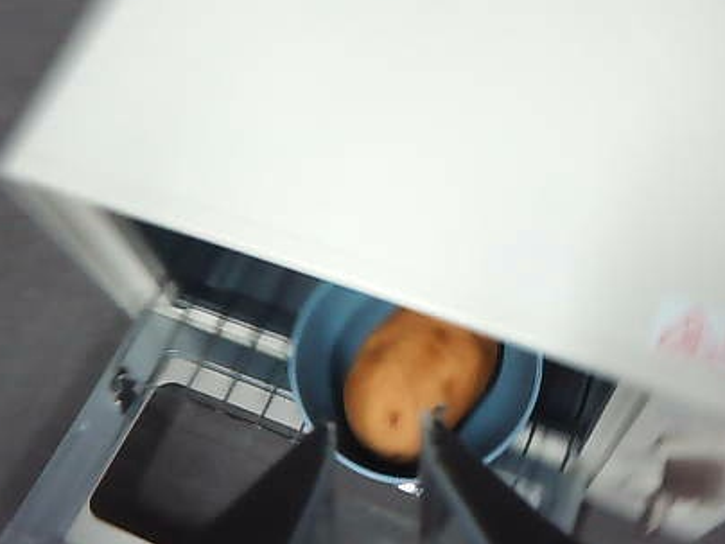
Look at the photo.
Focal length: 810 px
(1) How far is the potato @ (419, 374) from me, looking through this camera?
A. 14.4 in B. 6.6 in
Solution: A
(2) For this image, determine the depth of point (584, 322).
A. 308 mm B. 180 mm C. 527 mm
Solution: A
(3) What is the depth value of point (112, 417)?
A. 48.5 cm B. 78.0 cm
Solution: A
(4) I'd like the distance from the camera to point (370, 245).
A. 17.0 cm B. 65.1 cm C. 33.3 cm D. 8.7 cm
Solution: C
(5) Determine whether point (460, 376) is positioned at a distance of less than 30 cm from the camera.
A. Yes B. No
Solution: B
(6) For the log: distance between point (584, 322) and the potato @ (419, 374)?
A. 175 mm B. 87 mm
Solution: B
